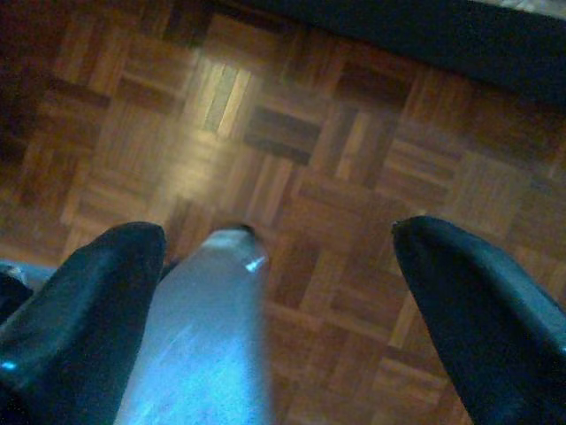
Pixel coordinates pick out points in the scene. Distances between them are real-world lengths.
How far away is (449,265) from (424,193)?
0.614 metres

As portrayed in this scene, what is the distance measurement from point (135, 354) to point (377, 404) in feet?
2.388

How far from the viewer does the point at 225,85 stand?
2.070 ft

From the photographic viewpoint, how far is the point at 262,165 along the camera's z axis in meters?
0.646

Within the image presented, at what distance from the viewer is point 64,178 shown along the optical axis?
0.654 metres

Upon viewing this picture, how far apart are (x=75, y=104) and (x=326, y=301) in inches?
22.99

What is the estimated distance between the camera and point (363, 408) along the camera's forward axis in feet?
2.255

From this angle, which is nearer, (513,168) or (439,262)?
(439,262)

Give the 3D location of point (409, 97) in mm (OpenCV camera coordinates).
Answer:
(224, -194, 632)

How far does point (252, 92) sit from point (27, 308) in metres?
0.615

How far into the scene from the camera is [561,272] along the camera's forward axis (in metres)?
0.657

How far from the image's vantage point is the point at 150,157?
2.123 ft

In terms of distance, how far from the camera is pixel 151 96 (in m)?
0.636

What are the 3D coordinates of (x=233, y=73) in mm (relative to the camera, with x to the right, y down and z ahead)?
(-91, -236, 629)

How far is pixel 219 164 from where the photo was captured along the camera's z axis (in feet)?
2.121

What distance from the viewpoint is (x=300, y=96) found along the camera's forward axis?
63.3cm

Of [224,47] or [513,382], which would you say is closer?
[513,382]

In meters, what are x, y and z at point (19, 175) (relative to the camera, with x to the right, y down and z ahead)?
(-0.492, -0.057, 0.657)

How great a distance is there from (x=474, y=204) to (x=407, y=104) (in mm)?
222

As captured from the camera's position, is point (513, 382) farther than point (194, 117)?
No

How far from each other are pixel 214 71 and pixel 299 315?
18.57 inches
